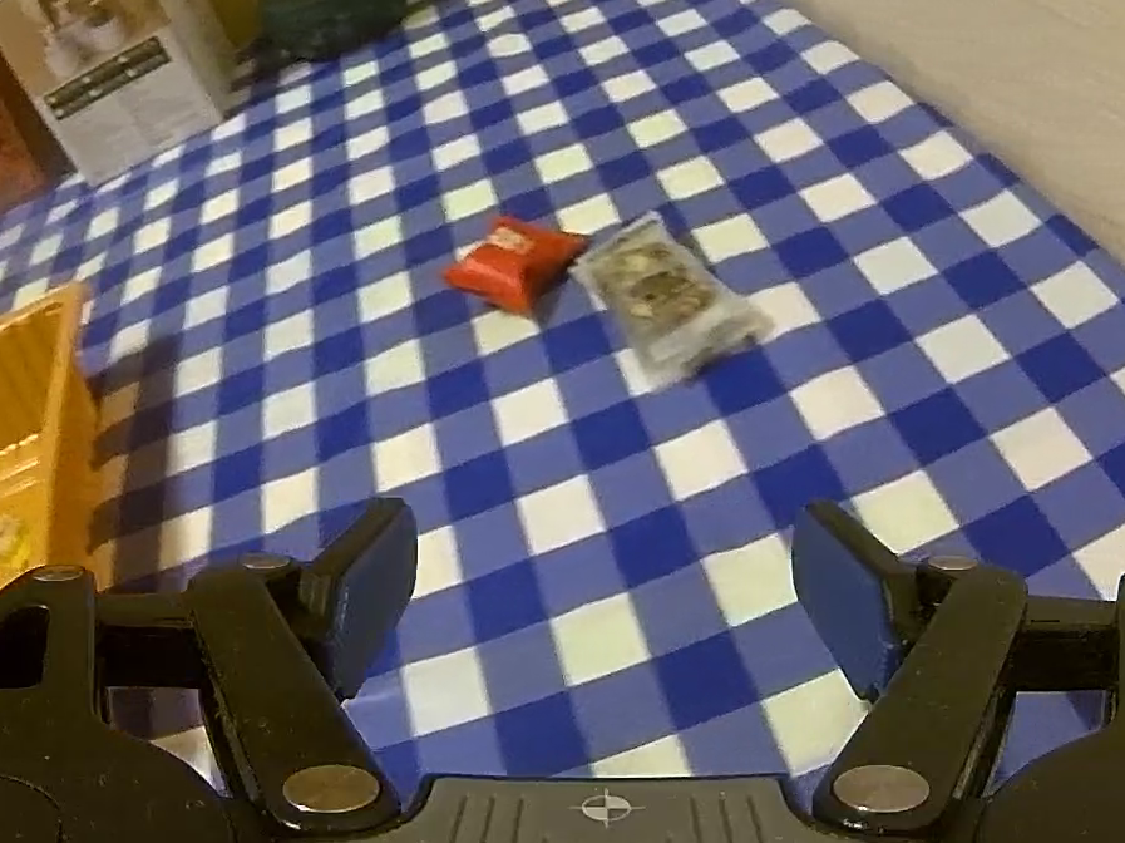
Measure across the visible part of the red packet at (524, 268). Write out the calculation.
Actual size ≈ 3.5 cm
Edge pixels: (489, 237), (547, 289)
Apparent size = sqrt((547 - 489)^2 + (289 - 237)^2) = 78 px
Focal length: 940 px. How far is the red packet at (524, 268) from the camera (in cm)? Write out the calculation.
Depth = focal length * actual size / apparent size = 940 * 3.5 / 78 = 42.2 cm
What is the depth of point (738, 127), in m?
0.491
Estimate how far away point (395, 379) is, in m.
0.416
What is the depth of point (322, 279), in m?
0.489
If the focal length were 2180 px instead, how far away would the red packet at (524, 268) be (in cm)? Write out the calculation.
Depth = focal length * actual size / apparent size = 2180 * 3.5 / 78 = 97.8 cm
